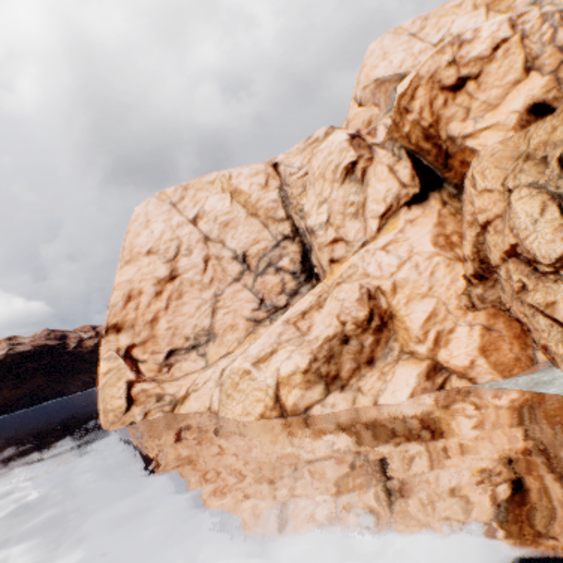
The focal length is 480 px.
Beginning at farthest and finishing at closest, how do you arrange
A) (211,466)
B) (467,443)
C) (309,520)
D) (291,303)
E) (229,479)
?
(291,303), (211,466), (229,479), (467,443), (309,520)

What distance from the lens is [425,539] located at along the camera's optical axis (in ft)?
48.6

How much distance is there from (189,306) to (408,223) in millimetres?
29434

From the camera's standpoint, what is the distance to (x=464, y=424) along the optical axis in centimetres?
2445

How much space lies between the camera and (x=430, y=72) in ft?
145

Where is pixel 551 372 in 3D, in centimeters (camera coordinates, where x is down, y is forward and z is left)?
(535, 2823, -1547)

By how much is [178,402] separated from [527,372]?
32518mm

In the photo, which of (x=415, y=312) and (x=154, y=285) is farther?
(x=154, y=285)

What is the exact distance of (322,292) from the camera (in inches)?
1740

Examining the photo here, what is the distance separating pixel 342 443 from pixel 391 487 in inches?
271

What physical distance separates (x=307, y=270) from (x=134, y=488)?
1454 inches

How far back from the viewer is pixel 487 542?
14.0 meters

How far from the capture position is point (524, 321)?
30.4 meters

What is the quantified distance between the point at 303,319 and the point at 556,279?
1958 centimetres

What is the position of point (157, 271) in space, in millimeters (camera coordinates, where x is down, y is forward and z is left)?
(-1094, 63443, 16482)

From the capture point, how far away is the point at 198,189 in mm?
68868

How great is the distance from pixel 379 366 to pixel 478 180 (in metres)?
13.5

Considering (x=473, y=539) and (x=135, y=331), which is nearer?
(x=473, y=539)

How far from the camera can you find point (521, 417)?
23.6 metres

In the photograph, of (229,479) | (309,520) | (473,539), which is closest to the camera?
(473,539)

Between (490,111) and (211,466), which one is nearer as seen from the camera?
(211,466)

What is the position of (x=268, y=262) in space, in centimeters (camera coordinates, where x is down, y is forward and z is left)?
(-206, 6081, 174)

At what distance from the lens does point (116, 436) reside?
43316 millimetres
